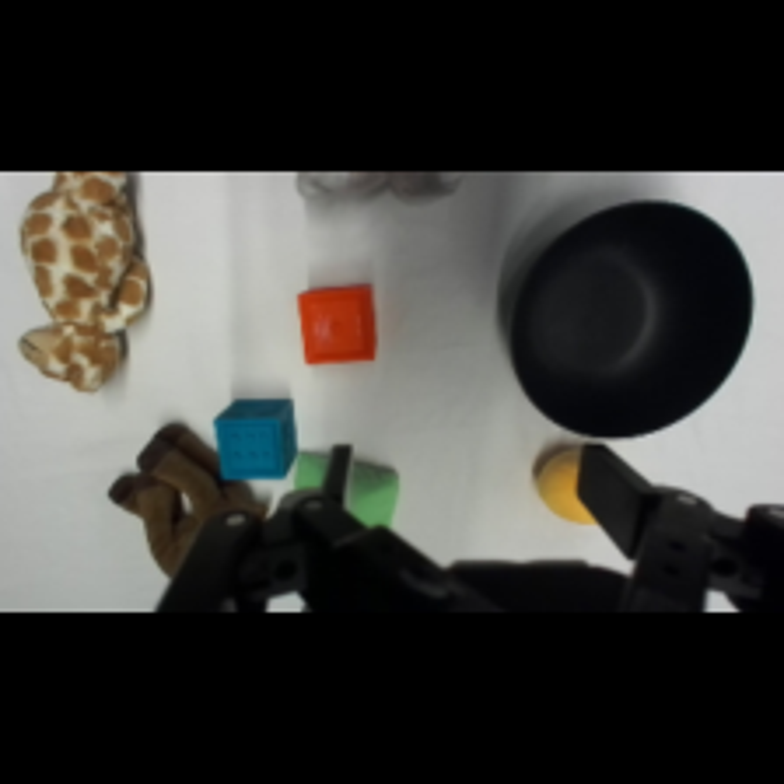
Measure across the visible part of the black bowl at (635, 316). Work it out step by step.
Real span ≈ 17.4 cm
Edge pixels: (631, 204), (631, 435)
Span in pixels = 435 − 204 = 231 px
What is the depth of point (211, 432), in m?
0.408
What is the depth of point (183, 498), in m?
0.413
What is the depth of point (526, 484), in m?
0.420
